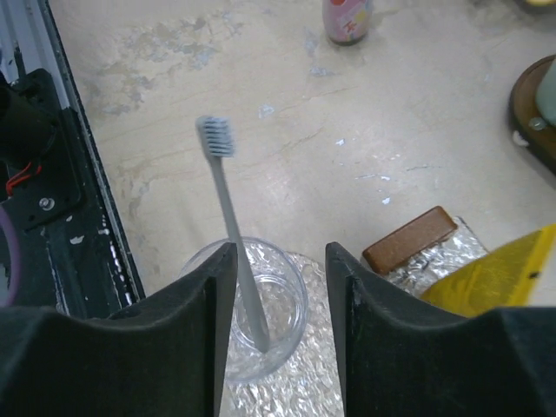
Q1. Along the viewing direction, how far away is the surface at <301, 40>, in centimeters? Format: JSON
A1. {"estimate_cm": 37.0}

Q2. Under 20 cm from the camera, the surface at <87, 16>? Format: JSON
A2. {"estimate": false}

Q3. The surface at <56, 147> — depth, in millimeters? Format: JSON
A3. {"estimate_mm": 364}

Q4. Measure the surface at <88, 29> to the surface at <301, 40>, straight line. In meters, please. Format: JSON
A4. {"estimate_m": 0.284}

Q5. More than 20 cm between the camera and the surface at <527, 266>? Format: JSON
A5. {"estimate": false}

